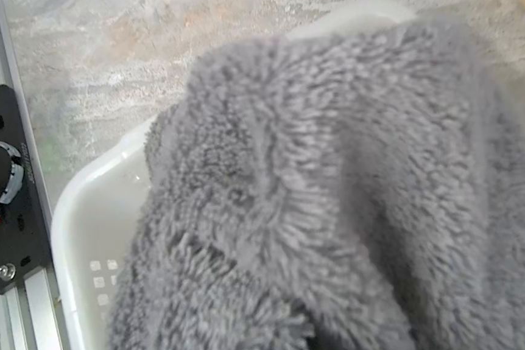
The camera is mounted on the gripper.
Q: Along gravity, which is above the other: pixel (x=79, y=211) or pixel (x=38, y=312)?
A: pixel (x=79, y=211)
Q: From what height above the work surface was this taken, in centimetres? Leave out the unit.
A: 32.7
